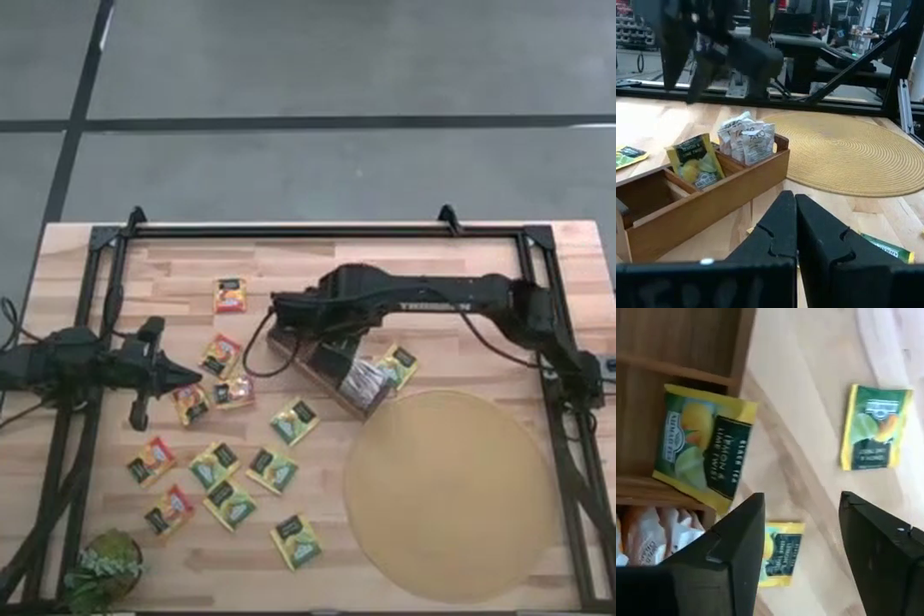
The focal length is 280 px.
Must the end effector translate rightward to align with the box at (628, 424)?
No.

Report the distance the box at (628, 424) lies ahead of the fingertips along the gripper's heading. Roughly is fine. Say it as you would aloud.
Eight centimetres.

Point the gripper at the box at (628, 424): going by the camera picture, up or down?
Up.

